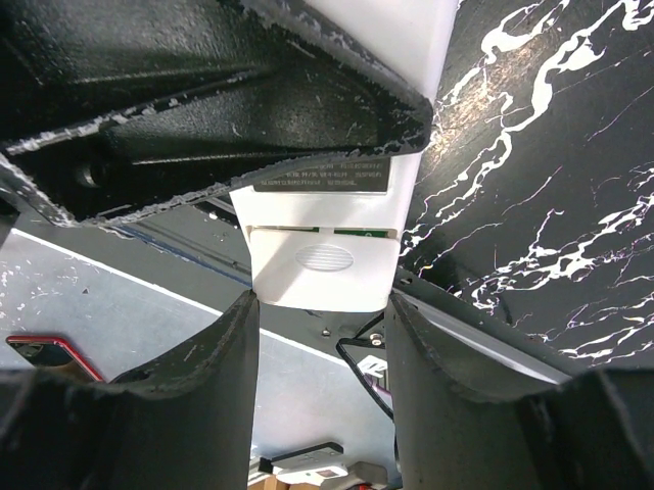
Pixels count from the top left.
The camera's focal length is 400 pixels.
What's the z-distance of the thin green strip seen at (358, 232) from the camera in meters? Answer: Around 0.134 m
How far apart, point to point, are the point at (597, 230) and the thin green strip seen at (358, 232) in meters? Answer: Around 0.278 m
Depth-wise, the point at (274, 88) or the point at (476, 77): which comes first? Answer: The point at (274, 88)
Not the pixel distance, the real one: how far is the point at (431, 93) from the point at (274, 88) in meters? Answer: Around 0.032 m
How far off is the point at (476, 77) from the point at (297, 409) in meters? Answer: Around 0.503 m
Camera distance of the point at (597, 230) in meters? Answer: Around 0.320 m
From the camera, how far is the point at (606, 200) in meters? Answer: Around 0.300 m
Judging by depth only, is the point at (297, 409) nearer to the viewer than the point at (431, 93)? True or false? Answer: False
